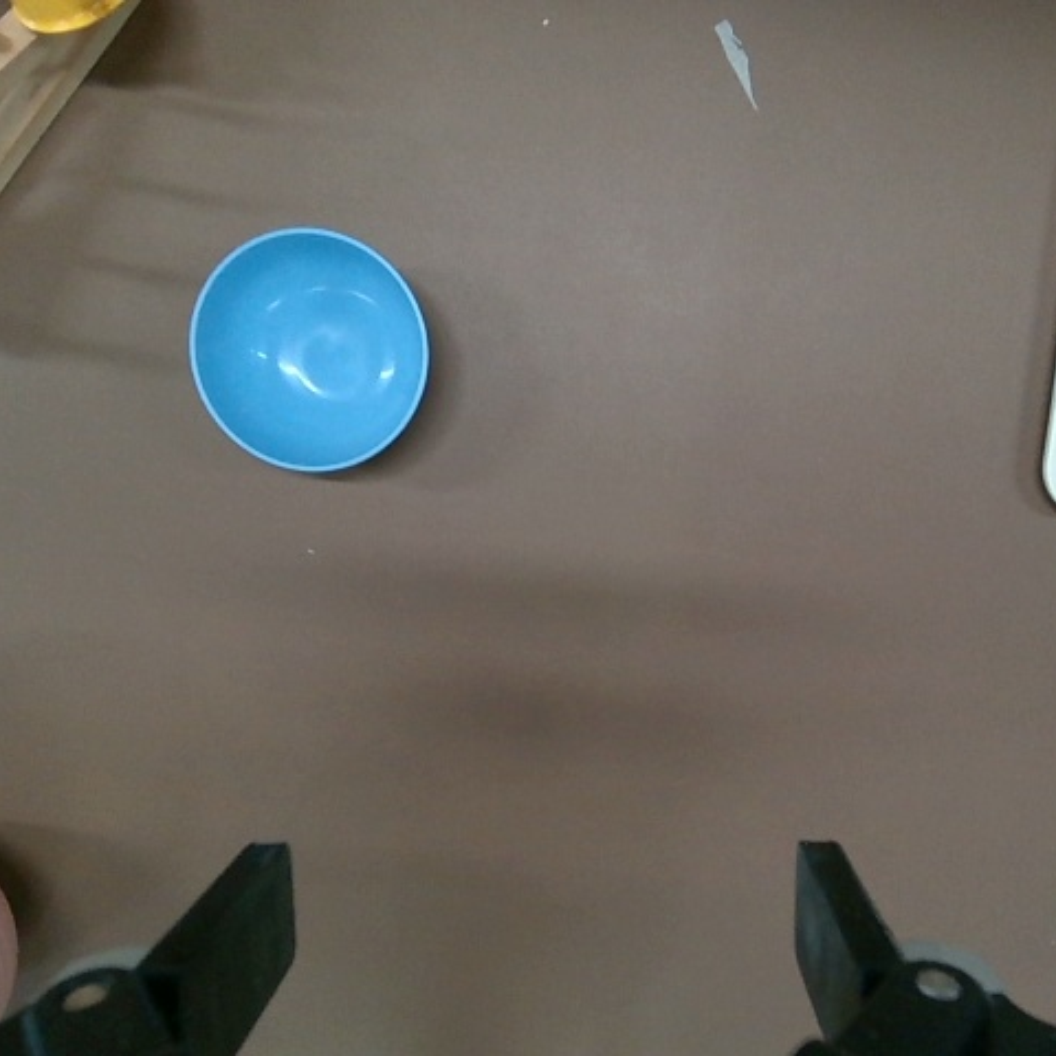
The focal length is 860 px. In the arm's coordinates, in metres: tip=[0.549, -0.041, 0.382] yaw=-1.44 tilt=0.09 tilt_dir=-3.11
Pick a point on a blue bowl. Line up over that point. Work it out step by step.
Blue bowl: at (309, 339)
Where the gripper would land: (590, 525)
Error right in the image ~ -0.166 m
Error up in the image ~ 0.119 m
Image right, in the arm's axes = (cos(yaw), sin(yaw)) = (cos(-1.44), sin(-1.44)) = (0.130, -0.991)
Image up, in the arm's axes = (-sin(yaw), cos(yaw)) = (0.991, 0.130)
Move = error right * image right + error up * image up = -0.166 * (0.130, -0.991) + 0.119 * (0.991, 0.130) = (0.096, 0.180) m
Target = tip + move = (0.549, -0.041) + (0.096, 0.180) = (0.645, 0.139) m
Length of the move = sqrt(0.096**2 + 0.180**2) = 0.204 m
Lined up to begin with (within 0.02 m)? 0.204 >= 0.02, so no
